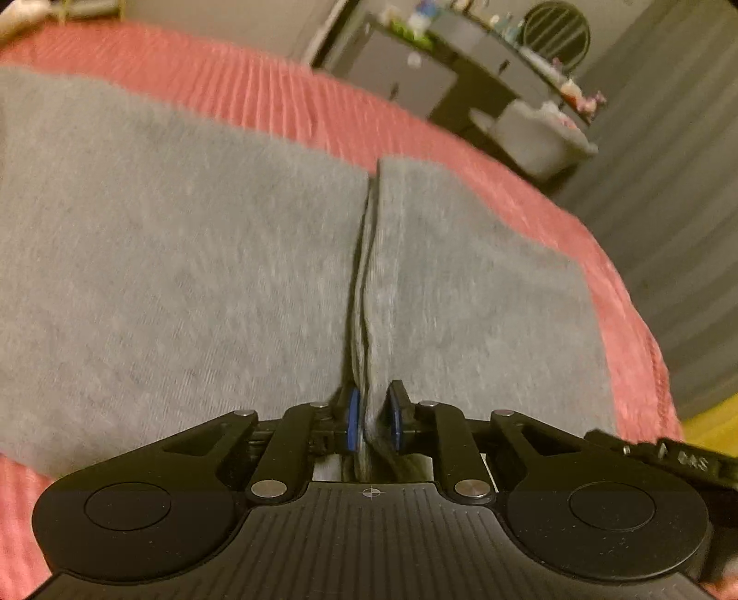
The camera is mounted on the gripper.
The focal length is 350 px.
Operator: Check whether the distance from the camera to the surface at <349, 360> is below 3.2 in.
Robot: No.
Operator: So how far away from us is the surface at <429, 182> in this picture? Roughly is fine.
Robot: Its depth is about 10 in.
Operator: The surface at <592, 70> is how far from the surface at <349, 360>? Roughly is fine.
Robot: roughly 84 in
Operator: Please compute the straight-line distance between the surface at <470, 553> and the surface at <429, 182>. Roughly is fine.
Robot: roughly 10 in
Operator: What is the distance between the camera and the surface at <210, 311>? Roughly is fine.
Robot: The camera is 6 in from the surface at <210, 311>.
Operator: Has the surface at <470, 553> got more than 4.2 in of space between it and the camera?
Robot: No.
Operator: Estimate the distance that separates the surface at <150, 409> and the surface at <210, 311>. Roughly is fine.
Robot: They're about 2 in apart.
Operator: Estimate the distance between the camera and the surface at <592, 70>. Roughly is fine.
Robot: Around 51 in.
